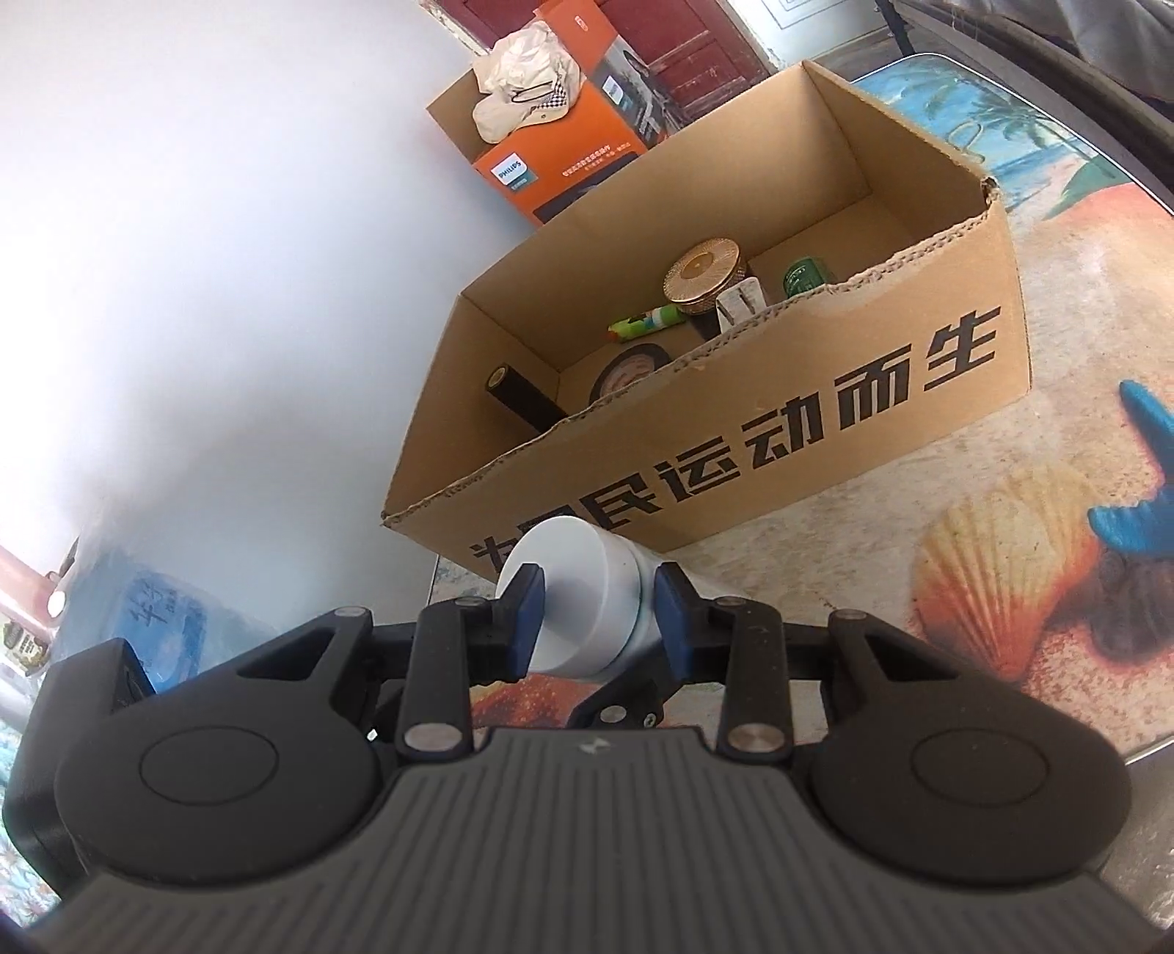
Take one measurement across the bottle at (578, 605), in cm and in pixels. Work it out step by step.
Real span ≈ 4.5 cm
Edge pixels: (574, 679), (584, 521)
Apparent span = sqrt((584 - 574)^2 + (679 - 521)^2) = 158 px
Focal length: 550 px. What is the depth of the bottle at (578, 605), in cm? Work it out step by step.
Distance from the camera = focal length * real span / apparent span = 550 * 4.5 / 158 = 15.7 cm
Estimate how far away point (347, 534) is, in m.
0.927
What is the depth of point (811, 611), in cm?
21.9
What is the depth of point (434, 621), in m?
0.088
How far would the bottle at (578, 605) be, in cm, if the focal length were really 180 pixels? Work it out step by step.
Distance from the camera = focal length * real span / apparent span = 180 * 4.5 / 158 = 5.1 cm
